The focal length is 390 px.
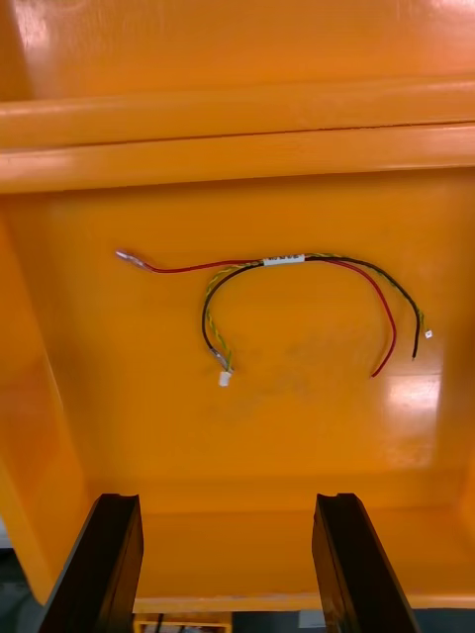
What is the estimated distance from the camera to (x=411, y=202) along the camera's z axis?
214mm

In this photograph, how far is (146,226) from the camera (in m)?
0.220

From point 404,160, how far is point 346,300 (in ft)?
0.349

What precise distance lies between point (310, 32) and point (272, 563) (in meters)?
0.337

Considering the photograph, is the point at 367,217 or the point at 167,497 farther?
the point at 167,497

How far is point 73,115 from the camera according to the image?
0.139 meters

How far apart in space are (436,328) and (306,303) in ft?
0.286

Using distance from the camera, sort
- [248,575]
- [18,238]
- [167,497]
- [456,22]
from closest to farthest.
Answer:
1. [456,22]
2. [18,238]
3. [248,575]
4. [167,497]

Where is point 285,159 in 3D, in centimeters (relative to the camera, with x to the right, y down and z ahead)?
(2.1, -5.8, 14.5)

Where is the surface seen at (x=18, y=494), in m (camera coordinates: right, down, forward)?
(-0.123, 0.104, 0.225)

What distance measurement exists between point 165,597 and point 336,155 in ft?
0.985

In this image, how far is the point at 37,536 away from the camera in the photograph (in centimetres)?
24.3

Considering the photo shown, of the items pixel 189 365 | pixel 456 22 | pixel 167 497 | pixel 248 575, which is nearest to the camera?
pixel 456 22

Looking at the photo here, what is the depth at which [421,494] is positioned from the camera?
0.315 m

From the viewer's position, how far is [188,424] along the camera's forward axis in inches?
11.11

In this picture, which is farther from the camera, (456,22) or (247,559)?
(247,559)

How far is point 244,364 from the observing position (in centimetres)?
26.0

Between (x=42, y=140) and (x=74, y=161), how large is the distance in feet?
0.044

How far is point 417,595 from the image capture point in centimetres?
26.7

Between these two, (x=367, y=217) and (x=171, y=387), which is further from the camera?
(x=171, y=387)

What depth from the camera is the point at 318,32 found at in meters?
0.180

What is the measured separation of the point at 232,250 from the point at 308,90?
101mm

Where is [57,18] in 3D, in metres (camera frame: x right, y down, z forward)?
(-0.079, -0.138, 0.178)
